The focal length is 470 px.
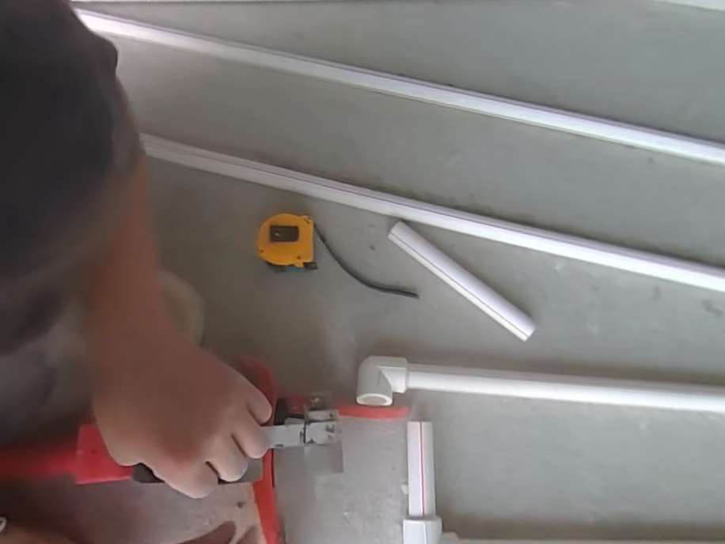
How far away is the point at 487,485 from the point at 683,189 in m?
0.453

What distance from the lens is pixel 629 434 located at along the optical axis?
500 mm

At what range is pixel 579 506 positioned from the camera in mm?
473

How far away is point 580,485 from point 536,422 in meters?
0.072

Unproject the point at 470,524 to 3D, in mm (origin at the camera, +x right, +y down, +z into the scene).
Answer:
(104, 244, 455)

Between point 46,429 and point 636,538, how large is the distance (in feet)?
1.968

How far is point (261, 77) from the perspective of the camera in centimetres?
68.3

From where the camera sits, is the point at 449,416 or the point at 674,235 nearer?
the point at 449,416

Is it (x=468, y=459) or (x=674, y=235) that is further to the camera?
(x=674, y=235)

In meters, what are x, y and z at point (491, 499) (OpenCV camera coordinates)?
(0.128, 0.227, 0.471)

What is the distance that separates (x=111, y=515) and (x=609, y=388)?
1.681ft

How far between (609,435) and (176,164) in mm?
594

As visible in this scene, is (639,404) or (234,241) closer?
(639,404)

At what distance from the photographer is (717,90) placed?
67.4 cm

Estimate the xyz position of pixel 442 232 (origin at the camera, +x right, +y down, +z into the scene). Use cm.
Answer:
(9.8, -4.9, 57.9)

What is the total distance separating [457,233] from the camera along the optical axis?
22.68 inches

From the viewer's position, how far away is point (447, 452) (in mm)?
487

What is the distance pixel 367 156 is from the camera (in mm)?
640

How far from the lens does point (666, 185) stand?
613mm

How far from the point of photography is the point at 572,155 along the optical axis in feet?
2.069

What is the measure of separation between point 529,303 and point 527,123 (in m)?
0.253
